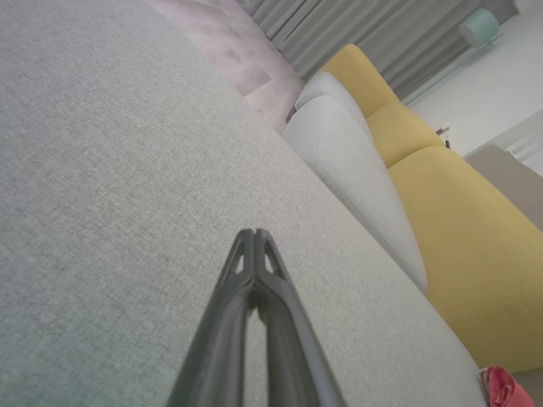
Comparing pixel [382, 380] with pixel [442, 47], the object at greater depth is pixel [442, 47].
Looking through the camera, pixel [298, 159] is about 16.7 in away.
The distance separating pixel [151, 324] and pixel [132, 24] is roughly 11.9 in.
